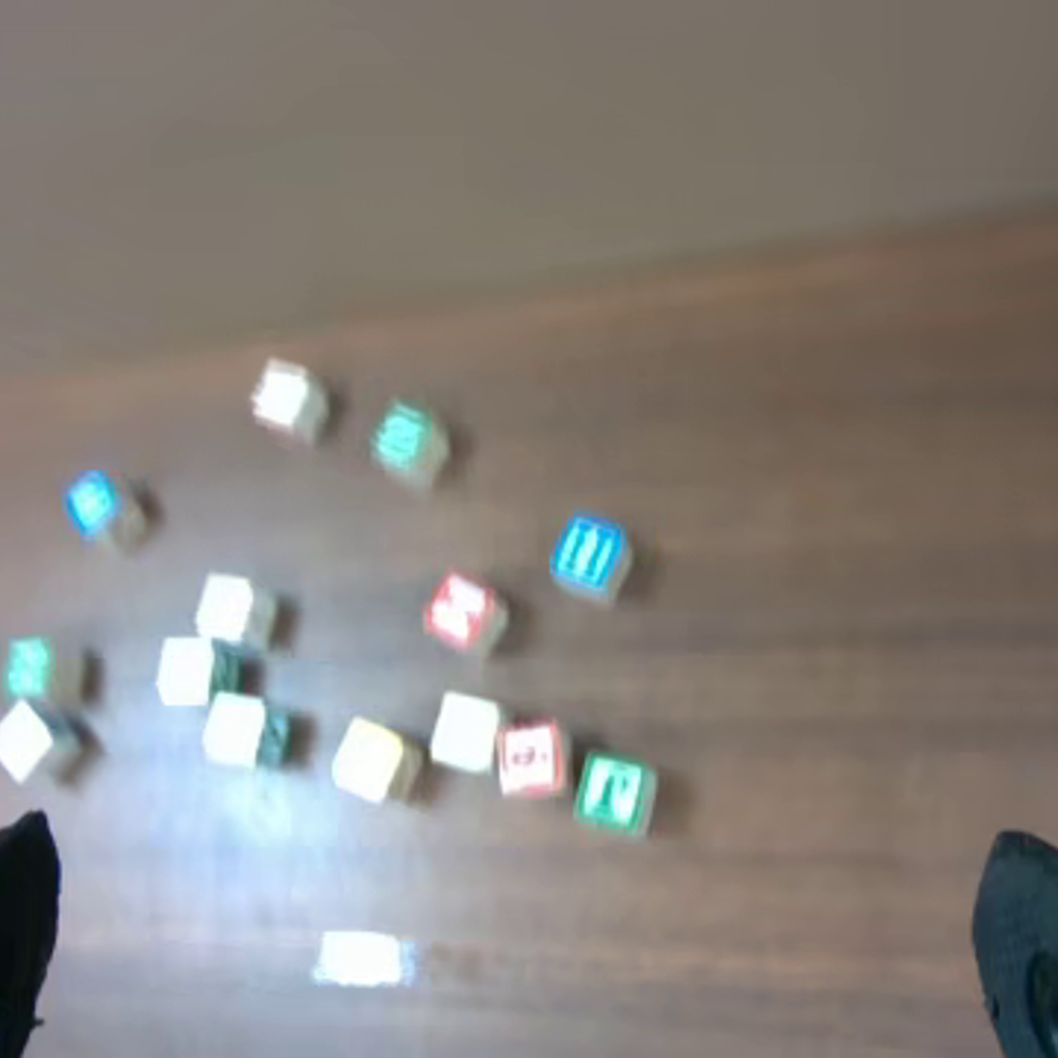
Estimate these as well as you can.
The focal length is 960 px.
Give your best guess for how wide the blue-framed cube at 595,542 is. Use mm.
39 mm
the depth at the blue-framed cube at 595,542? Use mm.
483 mm
